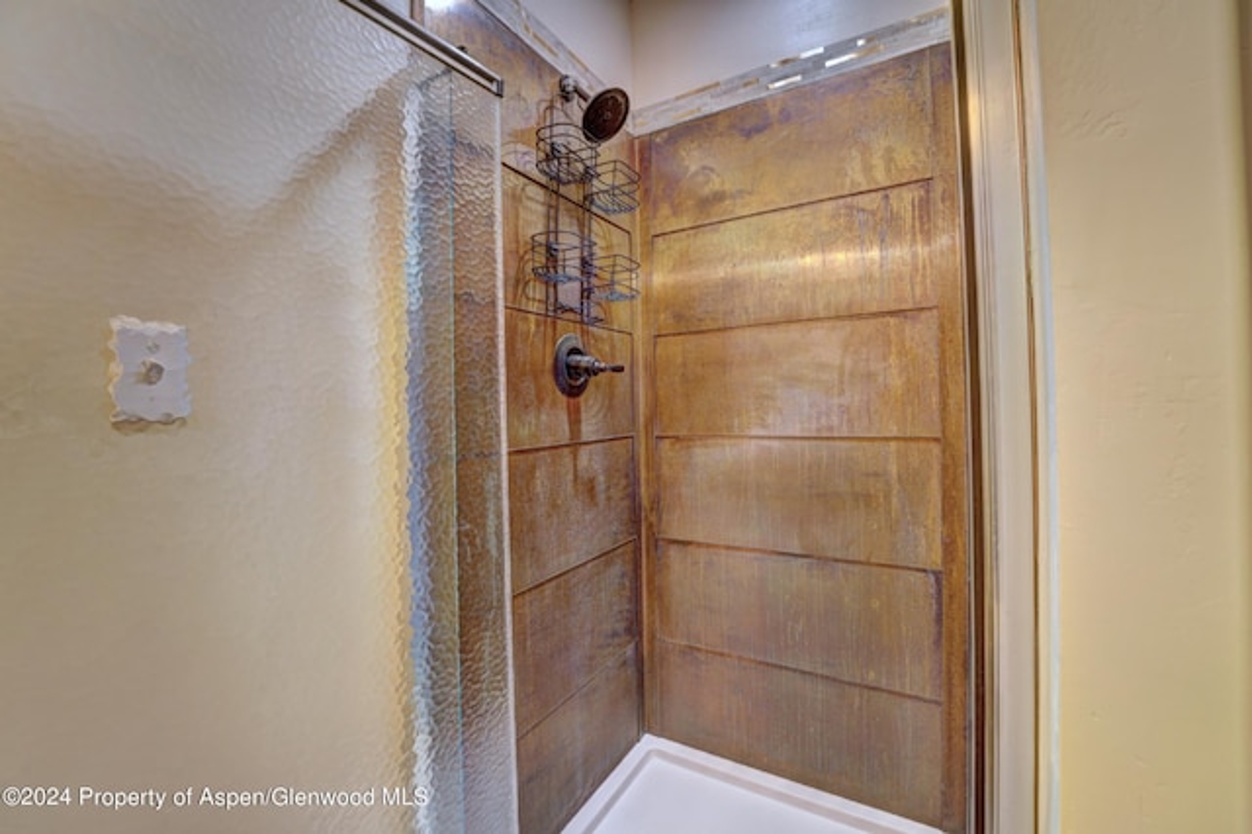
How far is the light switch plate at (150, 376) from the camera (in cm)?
61.3
